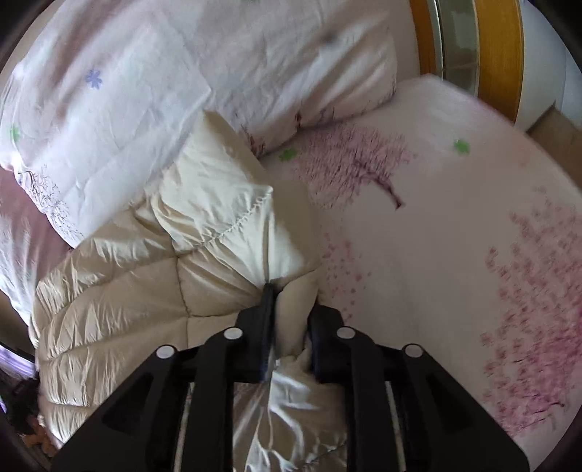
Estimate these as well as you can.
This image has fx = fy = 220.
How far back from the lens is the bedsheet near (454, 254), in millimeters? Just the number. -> 122
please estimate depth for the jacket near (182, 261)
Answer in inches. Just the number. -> 6.0
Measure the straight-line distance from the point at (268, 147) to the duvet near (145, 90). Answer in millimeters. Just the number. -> 134
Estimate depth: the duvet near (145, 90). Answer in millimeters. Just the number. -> 112
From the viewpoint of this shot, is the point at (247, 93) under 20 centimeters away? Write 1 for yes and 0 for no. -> 1
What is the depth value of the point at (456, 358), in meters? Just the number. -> 0.088
